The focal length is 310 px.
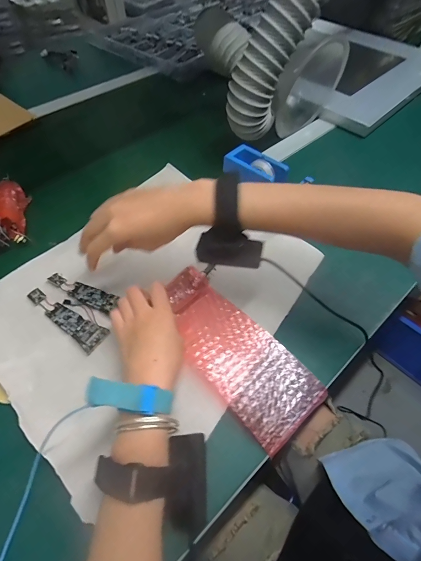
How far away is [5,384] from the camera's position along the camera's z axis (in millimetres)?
332

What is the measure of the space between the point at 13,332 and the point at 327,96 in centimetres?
71.8

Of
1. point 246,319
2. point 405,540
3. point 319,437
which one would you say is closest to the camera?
point 405,540

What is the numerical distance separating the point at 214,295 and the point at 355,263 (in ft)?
0.62

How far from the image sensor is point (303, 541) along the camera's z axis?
0.42 meters

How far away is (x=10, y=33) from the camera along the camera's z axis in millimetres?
2062

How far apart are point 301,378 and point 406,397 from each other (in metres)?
0.96

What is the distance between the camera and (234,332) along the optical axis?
1.213 ft

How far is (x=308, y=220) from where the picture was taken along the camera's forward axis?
11.69 inches

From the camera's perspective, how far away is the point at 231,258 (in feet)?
1.07

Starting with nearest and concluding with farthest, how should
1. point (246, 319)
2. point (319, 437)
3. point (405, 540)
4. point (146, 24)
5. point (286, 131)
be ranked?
1. point (405, 540)
2. point (246, 319)
3. point (319, 437)
4. point (286, 131)
5. point (146, 24)

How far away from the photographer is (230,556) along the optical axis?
1.451 feet

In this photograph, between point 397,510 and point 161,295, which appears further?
point 397,510

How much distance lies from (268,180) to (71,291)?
0.986ft

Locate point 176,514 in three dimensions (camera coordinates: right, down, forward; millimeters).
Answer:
(-30, 207, 276)

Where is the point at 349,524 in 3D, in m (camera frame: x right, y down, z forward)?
(0.173, 0.305, 0.390)

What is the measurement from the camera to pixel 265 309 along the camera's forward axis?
396 millimetres

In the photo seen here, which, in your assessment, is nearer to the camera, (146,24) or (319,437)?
(319,437)

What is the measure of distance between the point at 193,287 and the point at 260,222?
0.392ft

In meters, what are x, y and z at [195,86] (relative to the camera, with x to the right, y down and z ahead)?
(-0.036, -0.456, 0.737)

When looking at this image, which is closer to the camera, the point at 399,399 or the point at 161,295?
the point at 161,295

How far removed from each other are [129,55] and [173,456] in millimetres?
907

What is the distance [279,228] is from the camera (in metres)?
0.31
